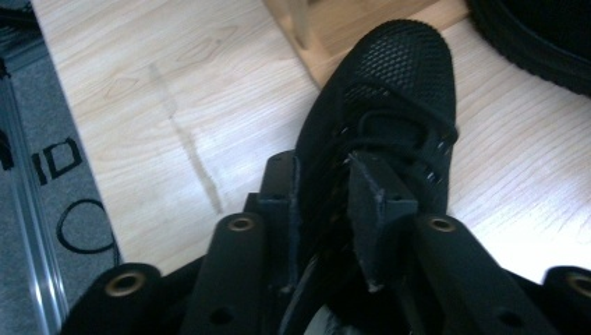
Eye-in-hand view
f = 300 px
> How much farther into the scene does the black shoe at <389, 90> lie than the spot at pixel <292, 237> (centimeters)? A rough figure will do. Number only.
9
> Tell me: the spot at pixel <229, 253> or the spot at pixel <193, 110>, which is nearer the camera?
spot at pixel <229, 253>
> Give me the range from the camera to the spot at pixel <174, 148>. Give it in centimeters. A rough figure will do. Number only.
24
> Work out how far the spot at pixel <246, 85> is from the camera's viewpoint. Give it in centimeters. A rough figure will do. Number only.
25
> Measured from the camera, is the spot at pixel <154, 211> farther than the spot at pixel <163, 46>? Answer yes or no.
No
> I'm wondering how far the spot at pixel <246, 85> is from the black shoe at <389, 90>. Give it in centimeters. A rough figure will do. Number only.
13
